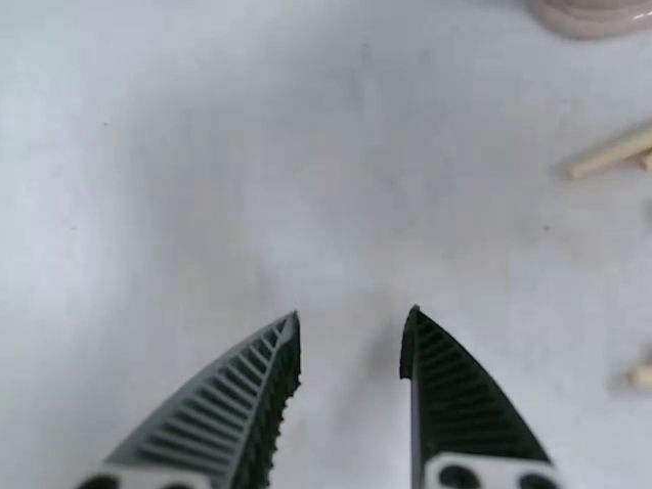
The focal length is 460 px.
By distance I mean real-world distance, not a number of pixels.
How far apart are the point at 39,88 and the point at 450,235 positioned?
0.741ft

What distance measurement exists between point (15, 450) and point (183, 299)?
0.388 ft

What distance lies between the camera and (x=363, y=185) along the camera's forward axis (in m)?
0.179

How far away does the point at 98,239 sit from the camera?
21.9cm

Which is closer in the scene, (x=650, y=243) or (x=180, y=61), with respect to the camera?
(x=650, y=243)

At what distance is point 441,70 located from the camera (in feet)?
0.571

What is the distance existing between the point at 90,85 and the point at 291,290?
151 mm

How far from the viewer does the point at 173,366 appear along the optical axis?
19.9 centimetres

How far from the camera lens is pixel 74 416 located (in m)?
0.213

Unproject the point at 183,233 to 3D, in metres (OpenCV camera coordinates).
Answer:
(-0.063, -0.005, 0.204)

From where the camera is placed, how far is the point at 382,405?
169 mm

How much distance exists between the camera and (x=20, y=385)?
0.224 meters

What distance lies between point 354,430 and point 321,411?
1.4 cm

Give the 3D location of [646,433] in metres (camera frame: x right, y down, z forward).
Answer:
(0.100, 0.059, 0.143)

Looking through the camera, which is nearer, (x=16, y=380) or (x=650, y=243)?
(x=650, y=243)

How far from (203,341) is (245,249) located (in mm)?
43

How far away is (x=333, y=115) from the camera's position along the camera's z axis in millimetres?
186

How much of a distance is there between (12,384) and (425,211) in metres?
0.214

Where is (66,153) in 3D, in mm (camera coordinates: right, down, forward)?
(-130, -45, 233)

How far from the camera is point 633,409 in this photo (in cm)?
14.6
